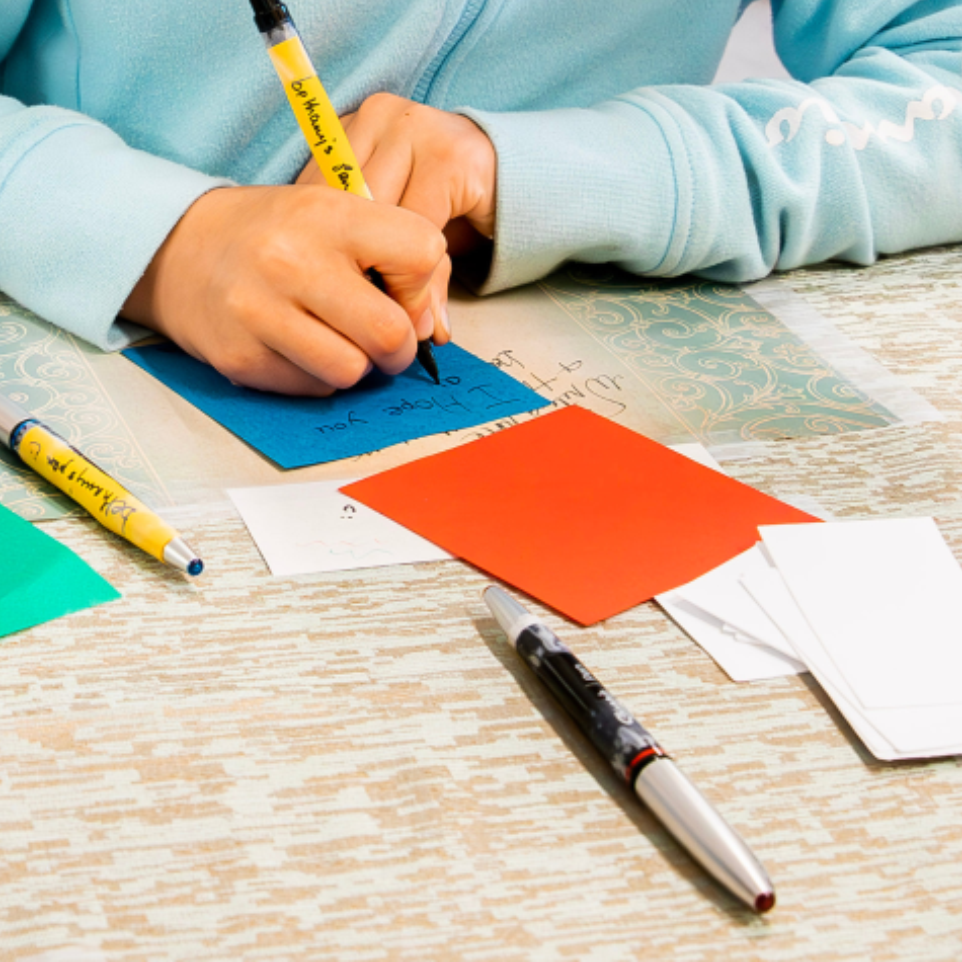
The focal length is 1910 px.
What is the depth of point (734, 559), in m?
0.55
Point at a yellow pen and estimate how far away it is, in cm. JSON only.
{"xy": [316, 116], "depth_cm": 65.3}
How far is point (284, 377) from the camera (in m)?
0.62
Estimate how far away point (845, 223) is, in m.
0.72
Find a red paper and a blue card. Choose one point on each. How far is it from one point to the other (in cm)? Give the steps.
Red paper: pixel (578, 513), depth: about 56.5 cm
Blue card: pixel (349, 408), depth: about 62.8 cm
Difference across the image: about 7.0 cm
Depth difference = 62.8 - 56.5 = 6.3 cm
Straight-line distance = sqrt(difference across the image^2 + depth difference^2) = sqrt(7.0^2 + 6.3^2) = 9.4 cm
